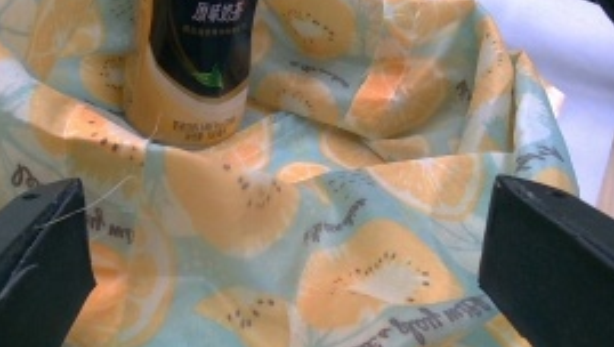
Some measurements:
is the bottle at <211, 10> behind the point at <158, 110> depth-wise No
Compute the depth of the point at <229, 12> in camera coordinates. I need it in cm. 18.4 cm
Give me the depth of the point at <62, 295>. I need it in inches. 3.1 in
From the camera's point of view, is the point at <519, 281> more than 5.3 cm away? Yes
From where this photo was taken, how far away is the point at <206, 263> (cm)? 12.0 cm
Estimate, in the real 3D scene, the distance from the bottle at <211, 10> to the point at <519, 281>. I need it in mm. 141 mm
